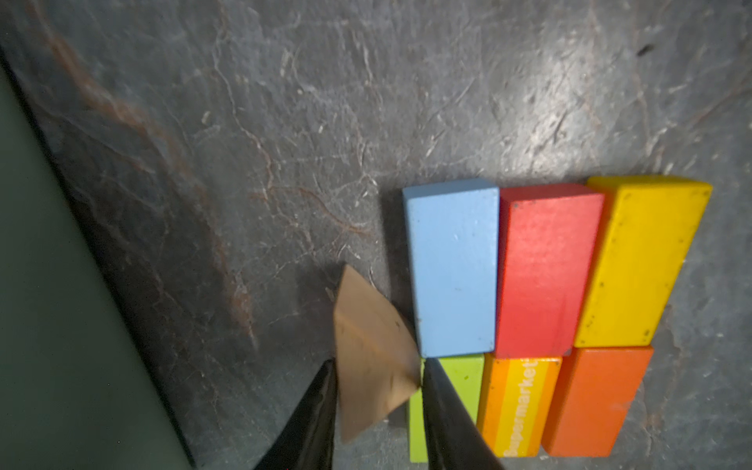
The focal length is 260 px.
- how do i move the hand so it points straight at the green block at pixel 463,378, left/right and up/down
A rough figure will do.
- 3 centimetres right, then 1 centimetre down
- Does the hand's line of travel pass the tan prism at a distance of 3.1 centimetres or less? (Y/N)
- Y
- Which way and how far, horizontally and vertically, to line the fingers up with the blue block at pixel 451,263? A rough figure will do.
- 2 centimetres right, then 4 centimetres up
